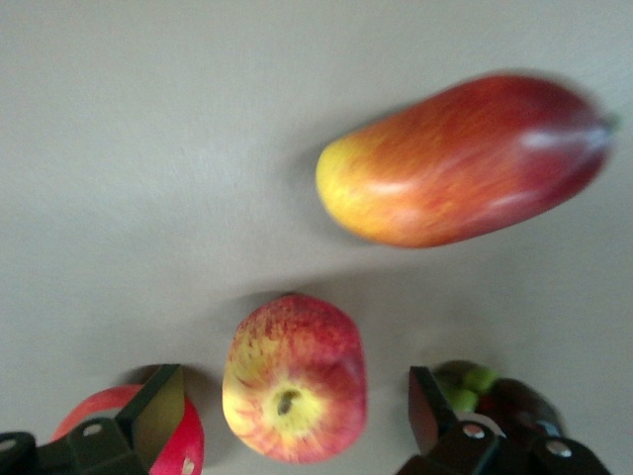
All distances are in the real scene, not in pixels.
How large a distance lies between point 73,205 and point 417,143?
188 millimetres

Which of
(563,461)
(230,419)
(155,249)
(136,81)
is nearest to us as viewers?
(563,461)

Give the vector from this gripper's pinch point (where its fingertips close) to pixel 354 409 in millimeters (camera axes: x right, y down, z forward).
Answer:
(25, 10, 0)

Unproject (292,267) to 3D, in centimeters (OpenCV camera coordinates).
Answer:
(-1.5, 1.5, 21.6)

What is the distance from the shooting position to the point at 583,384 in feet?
0.73

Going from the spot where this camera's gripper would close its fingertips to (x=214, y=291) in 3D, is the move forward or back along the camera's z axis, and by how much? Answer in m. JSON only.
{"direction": "forward", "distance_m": 0.057}

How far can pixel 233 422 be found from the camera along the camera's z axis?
6.59 inches

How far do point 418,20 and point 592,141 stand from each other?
97 mm

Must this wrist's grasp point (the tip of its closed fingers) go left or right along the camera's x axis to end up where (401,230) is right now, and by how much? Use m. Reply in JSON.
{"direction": "right", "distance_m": 0.045}

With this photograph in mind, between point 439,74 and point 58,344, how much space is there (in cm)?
26.8

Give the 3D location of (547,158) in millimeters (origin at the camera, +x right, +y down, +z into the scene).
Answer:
(87, -32, 145)

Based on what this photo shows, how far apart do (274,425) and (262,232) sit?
97 mm

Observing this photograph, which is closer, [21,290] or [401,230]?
[401,230]

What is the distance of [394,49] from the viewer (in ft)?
0.62

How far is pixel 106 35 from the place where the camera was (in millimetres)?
192

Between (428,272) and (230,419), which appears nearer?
(230,419)

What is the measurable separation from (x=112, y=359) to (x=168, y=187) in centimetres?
11.4

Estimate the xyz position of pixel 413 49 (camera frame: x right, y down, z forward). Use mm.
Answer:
(46, -94, 188)

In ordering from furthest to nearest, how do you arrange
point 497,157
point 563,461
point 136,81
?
point 136,81 → point 497,157 → point 563,461

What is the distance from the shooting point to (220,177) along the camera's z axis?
0.21 metres

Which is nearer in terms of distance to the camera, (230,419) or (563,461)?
(563,461)

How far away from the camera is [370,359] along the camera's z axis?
0.23 metres

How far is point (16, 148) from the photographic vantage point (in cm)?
20.8

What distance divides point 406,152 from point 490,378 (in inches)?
5.15

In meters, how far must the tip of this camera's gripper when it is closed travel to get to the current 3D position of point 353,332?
0.04

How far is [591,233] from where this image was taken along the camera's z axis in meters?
0.20

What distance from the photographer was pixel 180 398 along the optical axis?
0.489 feet
